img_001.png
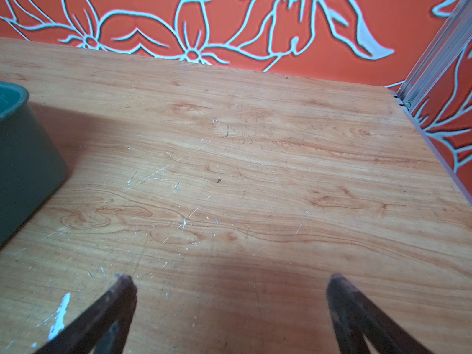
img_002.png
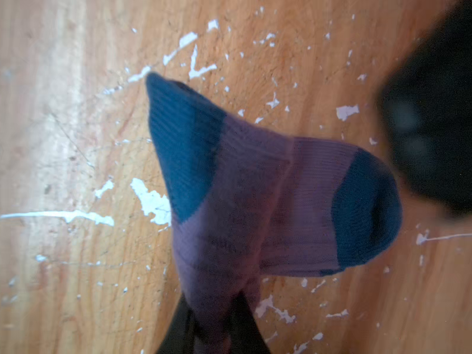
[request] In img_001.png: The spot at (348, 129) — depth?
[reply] About 30.0 cm
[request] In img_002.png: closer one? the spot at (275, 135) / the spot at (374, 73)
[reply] The spot at (275, 135)
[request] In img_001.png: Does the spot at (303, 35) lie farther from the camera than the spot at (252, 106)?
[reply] Yes
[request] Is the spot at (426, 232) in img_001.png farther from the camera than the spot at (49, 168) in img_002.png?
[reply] Yes
